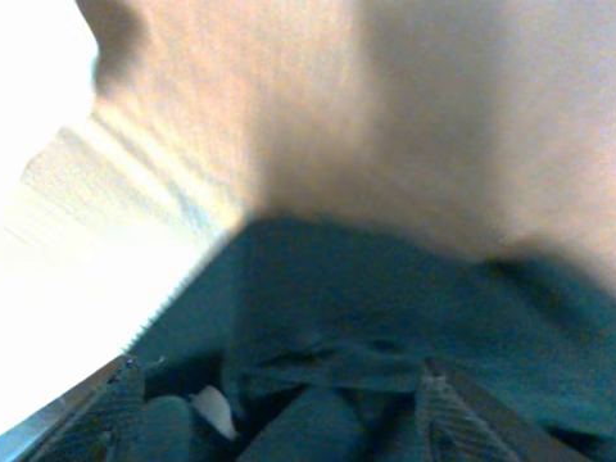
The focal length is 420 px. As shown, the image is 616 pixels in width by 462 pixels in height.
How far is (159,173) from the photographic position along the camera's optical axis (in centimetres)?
18.3

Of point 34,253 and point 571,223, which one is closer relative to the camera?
point 34,253

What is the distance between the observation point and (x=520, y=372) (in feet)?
0.645

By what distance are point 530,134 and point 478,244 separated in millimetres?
58

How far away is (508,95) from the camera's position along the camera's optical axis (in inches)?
7.94

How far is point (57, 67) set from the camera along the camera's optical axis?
0.163 metres

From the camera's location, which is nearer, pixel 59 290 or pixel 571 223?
pixel 59 290

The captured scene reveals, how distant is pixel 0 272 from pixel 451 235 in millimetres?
204

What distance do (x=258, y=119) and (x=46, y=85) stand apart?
9.1 centimetres

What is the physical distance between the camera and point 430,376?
0.298 feet

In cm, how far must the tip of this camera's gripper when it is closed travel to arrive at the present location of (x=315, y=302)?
9.5

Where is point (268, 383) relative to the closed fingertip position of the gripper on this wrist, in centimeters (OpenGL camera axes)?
(-0.9, -3.4, -9.0)

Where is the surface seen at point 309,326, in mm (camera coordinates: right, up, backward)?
(0, -43, -188)

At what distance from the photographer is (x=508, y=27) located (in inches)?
7.98

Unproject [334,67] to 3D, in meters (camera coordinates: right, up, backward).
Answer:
(0.012, 0.075, -0.193)

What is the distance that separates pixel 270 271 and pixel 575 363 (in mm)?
146

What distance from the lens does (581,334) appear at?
0.656 feet

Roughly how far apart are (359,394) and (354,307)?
0.129 feet

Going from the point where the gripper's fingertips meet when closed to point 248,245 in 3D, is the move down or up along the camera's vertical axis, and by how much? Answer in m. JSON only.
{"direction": "up", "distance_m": 0.027}

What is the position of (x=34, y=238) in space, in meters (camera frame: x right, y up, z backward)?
(-0.123, -0.003, -0.176)

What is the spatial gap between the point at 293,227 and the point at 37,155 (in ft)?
0.392

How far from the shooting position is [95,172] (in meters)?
0.180

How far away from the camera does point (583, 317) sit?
0.658 feet

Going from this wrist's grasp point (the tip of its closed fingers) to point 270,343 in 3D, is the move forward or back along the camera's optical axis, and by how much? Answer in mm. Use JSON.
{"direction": "forward", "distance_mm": 91}
